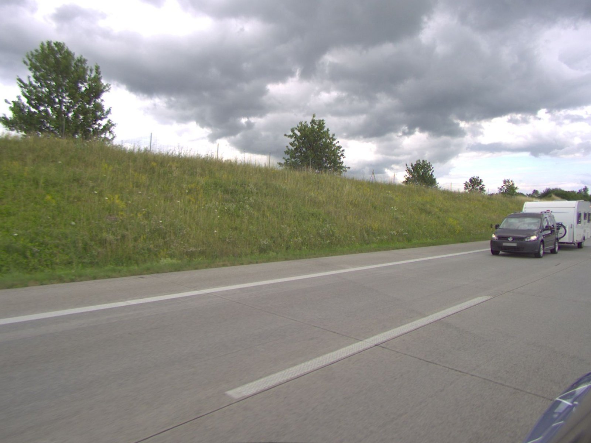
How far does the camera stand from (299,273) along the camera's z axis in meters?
9.58

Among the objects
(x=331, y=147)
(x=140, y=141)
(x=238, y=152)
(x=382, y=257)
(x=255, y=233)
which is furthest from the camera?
(x=331, y=147)

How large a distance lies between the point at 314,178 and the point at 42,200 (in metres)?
20.1

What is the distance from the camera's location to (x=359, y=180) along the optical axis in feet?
114

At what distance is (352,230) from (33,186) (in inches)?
644

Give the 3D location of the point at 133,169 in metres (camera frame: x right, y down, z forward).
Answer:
(-8.76, -2.72, 19.24)

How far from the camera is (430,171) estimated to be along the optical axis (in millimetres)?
57567

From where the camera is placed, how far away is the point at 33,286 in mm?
7302

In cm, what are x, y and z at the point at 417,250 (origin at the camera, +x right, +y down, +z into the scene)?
(542, 125, 1677)

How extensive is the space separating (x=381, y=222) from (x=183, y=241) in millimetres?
14890

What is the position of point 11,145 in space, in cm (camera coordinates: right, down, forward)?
(-1317, -339, 1620)

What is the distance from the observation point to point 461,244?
809 inches

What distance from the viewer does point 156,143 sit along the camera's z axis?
22213 mm

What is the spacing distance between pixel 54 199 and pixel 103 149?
692 centimetres

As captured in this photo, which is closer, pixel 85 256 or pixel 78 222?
pixel 85 256

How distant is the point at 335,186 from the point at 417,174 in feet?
112

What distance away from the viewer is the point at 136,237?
44.0ft

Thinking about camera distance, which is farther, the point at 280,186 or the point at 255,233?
the point at 280,186

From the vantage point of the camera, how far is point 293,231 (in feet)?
62.5

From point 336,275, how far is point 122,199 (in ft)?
36.6

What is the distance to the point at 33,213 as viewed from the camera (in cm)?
1228

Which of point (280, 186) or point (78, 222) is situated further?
point (280, 186)

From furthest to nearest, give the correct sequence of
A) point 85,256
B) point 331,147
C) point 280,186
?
point 331,147, point 280,186, point 85,256
